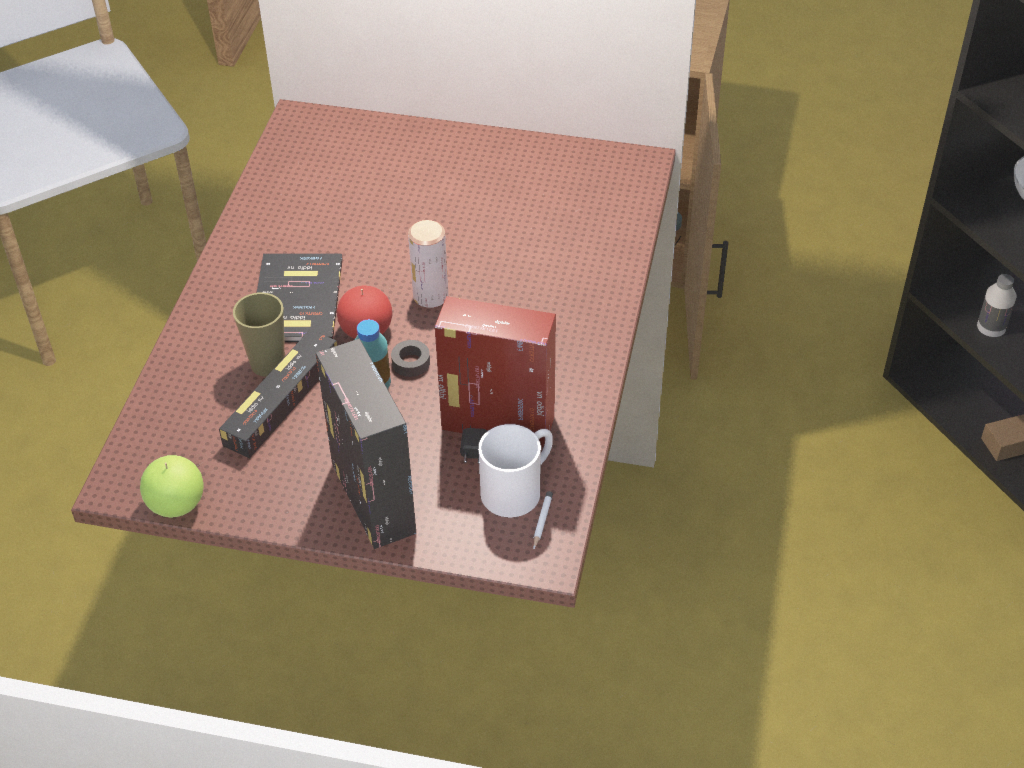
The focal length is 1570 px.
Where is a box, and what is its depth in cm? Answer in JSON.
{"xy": [275, 396], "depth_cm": 217.5}
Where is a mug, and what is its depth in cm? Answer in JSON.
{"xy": [511, 454], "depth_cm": 210.0}
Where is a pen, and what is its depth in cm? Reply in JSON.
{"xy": [542, 517], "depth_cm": 206.4}
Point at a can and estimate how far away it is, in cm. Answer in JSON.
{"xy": [428, 263], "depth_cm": 226.9}
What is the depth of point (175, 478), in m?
2.03
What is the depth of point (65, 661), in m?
2.90
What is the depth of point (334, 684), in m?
2.86
